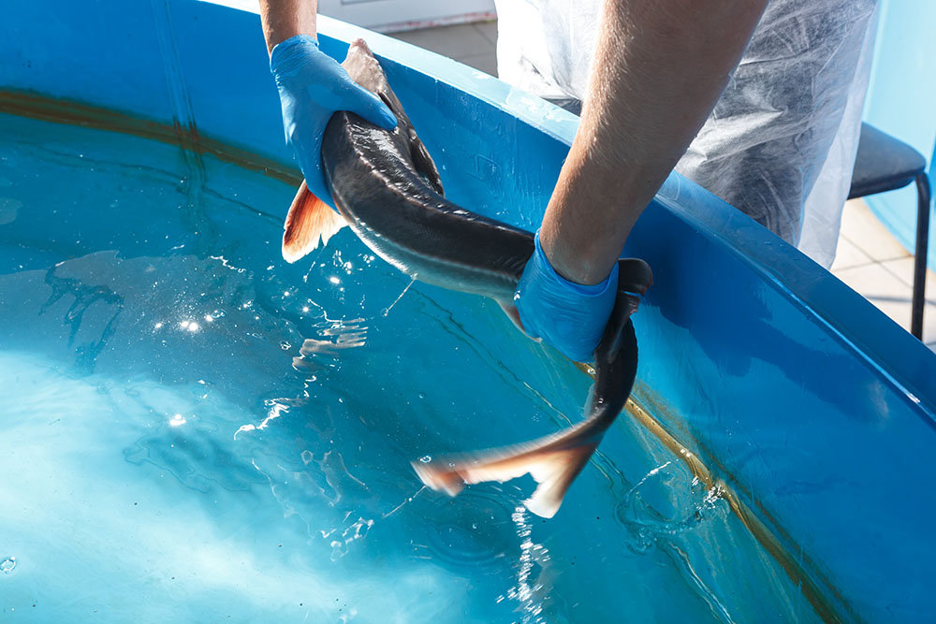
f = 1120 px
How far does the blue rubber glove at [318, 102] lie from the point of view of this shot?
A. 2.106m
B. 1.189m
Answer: B.
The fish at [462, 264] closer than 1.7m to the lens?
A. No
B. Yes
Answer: B.
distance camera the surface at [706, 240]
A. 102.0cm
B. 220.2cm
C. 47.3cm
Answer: A.
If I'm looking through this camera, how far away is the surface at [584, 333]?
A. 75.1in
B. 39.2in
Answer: B.
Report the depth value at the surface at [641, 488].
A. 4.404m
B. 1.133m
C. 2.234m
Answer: B.
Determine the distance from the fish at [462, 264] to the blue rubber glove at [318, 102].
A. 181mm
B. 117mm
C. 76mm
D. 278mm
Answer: D.
